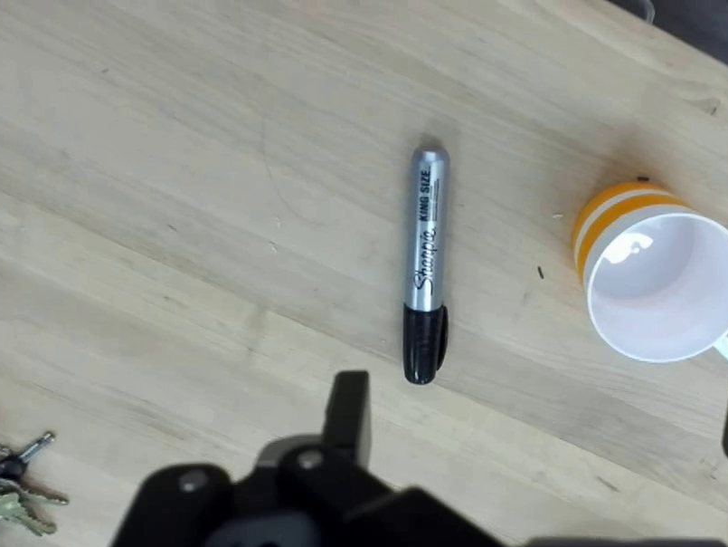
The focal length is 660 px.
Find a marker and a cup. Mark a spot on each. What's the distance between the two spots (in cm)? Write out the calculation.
Marker: at (428, 263), depth ≈ 37.0 cm
Cup: at (657, 276), depth ≈ 37.6 cm
Difference in the image plane ≈ 13.0 cm
Depth difference = 37.6 - 37.0 = 0.6 cm
Distance = √(difference in the image plane² + depth difference²) = √(13.0² + 0.6²) = 13.0 cm
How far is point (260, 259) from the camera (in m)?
0.398
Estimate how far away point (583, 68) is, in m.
0.343
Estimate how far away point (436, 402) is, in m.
0.431
